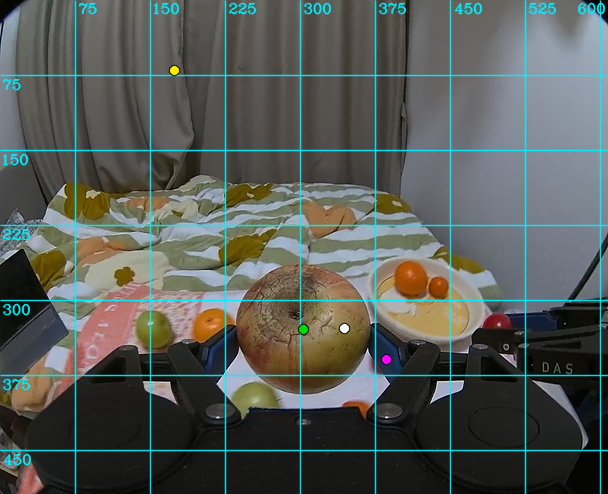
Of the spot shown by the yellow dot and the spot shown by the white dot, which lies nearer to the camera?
The spot shown by the white dot.
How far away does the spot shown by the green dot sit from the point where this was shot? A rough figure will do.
About 5 inches.
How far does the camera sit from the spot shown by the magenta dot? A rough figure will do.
About 5 inches.
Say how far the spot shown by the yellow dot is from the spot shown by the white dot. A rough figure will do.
About 54 inches.
